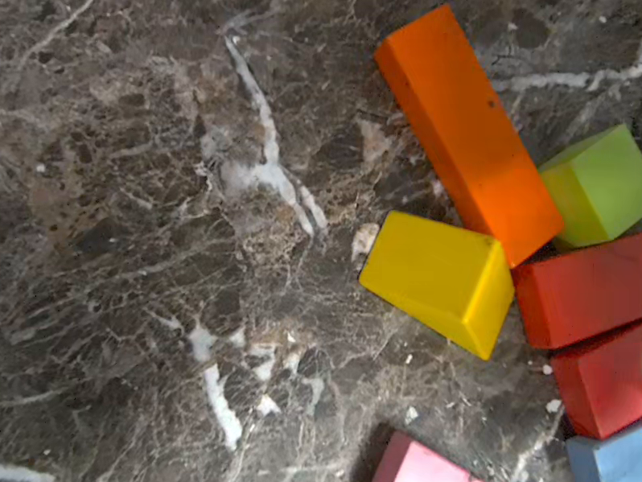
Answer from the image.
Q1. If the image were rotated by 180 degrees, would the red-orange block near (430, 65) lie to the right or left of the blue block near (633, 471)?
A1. right

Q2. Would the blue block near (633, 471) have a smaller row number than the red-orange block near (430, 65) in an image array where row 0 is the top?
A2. no

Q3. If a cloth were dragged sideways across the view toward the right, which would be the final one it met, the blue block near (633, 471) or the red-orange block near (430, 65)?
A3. the blue block

